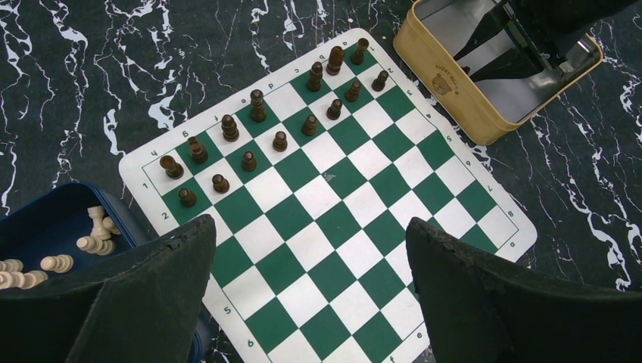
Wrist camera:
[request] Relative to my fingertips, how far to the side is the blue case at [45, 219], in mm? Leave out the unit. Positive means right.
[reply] -238
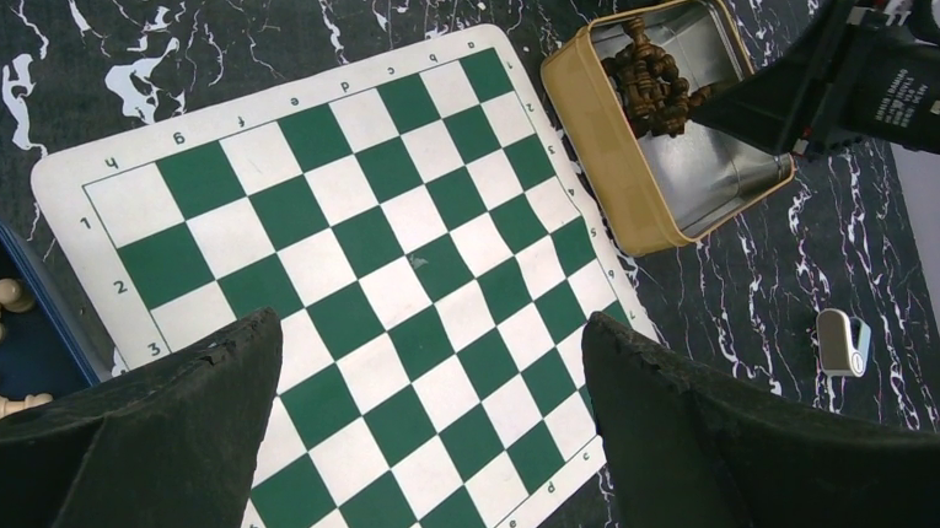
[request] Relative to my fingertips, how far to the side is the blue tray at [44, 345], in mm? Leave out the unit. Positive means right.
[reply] -189
